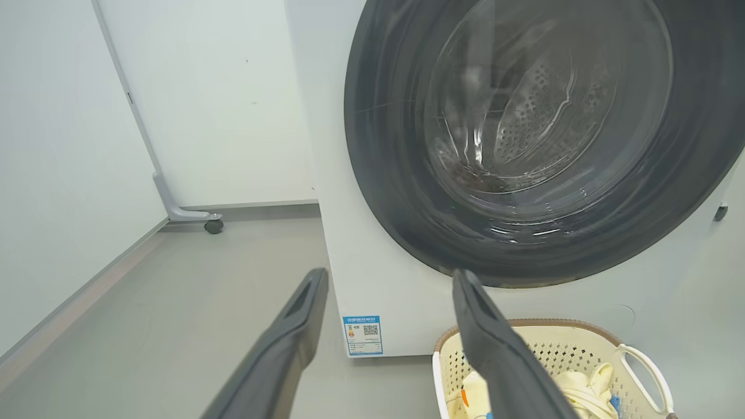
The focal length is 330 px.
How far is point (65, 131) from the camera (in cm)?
78.3
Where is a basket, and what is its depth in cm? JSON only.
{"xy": [569, 345], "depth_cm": 53.6}
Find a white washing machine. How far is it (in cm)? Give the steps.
Pixel: (531, 124)
Endpoints: (315, 178), (728, 178)
Size in the image = 728 - 315 = 413 px
Real size ≈ 52.0 cm
Distance from the camera = focal length * real size / size in the image = 330 * 52.0 / 413 = 41.5 cm
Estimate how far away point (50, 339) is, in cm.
75.6
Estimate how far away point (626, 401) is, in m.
0.460
